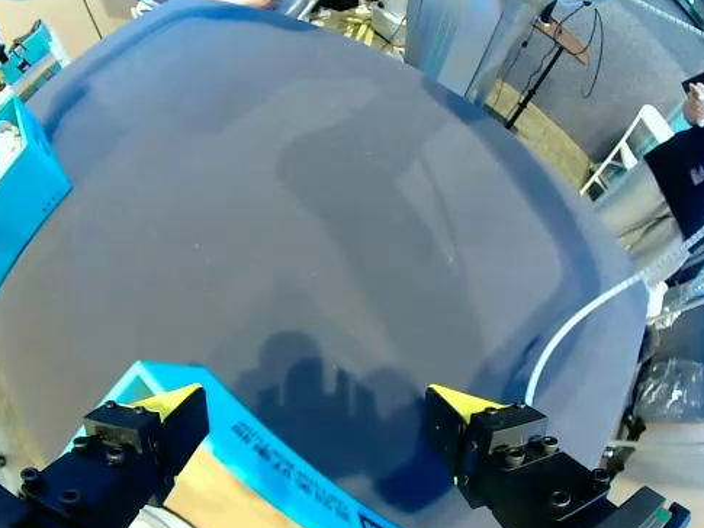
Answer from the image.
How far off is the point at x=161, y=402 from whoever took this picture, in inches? 3.1 in
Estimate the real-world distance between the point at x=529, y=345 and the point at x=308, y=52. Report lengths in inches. 25.9 in
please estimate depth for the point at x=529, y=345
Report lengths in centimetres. 36.8 cm
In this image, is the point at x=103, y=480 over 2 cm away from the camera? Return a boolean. true
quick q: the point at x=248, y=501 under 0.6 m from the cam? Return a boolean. true
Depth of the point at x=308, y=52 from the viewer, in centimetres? 52.4 cm
